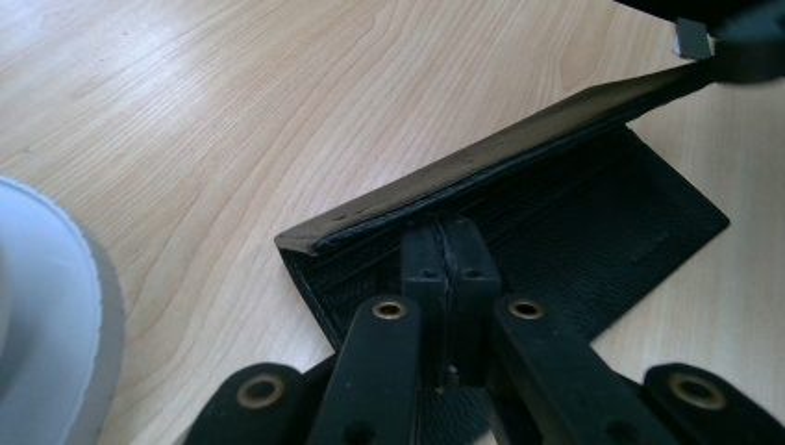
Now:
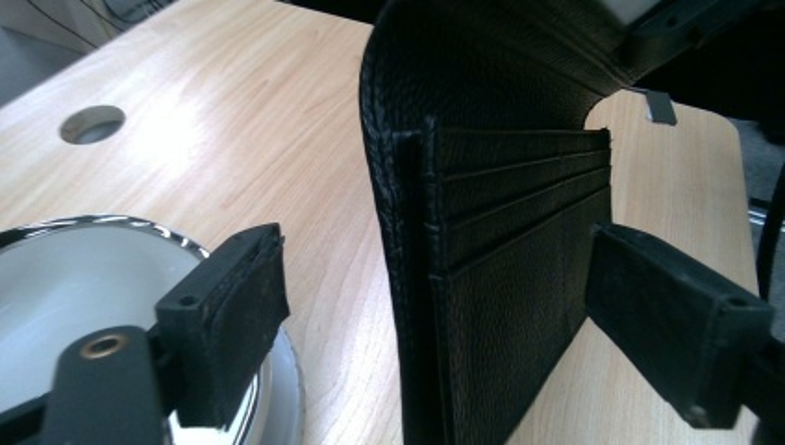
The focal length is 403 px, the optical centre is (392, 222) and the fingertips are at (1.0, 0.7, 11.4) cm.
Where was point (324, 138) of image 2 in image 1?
[242, 24]
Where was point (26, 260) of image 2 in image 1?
out of view
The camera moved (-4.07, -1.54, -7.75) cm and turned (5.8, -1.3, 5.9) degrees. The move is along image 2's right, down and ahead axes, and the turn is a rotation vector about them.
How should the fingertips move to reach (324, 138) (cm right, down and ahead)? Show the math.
Match in image 1: (242, 24)
Lens distortion: small
Without the rotation = (242, 24) rotated by (-5.8, 1.3, -5.9) degrees = (242, 89)
Parallax in x = 242 − 324 = -82 px
Pixels from centre = 242 − 392 = -150 px
Depth = (focal length × move right − pixels from centre × move ahead) ÷ parallax = (403 × (-4.07) − (-150) × (-7.75)) ÷ (-82) = (-1640.21 − 1162.5) ÷ (-82) = -2802.71 ÷ (-82) = 34.2 cm
Right of the camera = (x − centre x) × depth ÷ focal length = (324 − 392) × 34.2 ÷ 403 = -5.8 cm
Down from the camera = (y − centre y) × depth ÷ focal length = (138 − 222) × 34.2 ÷ 403 = -7.1 cm
From the fingertips = (right, down, depth) − fingertips = (-5.8, -7.1, 34.2) − (1.0, 0.7, 11.4) = (-6.8, -7.8, 22.8) cm
Between the fingers? no
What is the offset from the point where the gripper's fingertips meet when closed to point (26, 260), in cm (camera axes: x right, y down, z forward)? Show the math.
Match in image 1: out of view, so can't triangulate
Depth by eye ≈ 14.1 cm
Right of the camera = (x − centre x) × depth ÷ focal length = (26 − 392) × 14.1 ÷ 403 = -12.8 cm
Down from the camera = (y − centre y) × depth ÷ focal length = (260 − 222) × 14.1 ÷ 403 = 1.3 cm
From the fingertips = (right, down, depth) − fingertips = (-12.8, 1.3, 14.1) − (1.0, 0.7, 11.4) = (-13.8, 0.6, 2.7) cm
Between the fingers? no
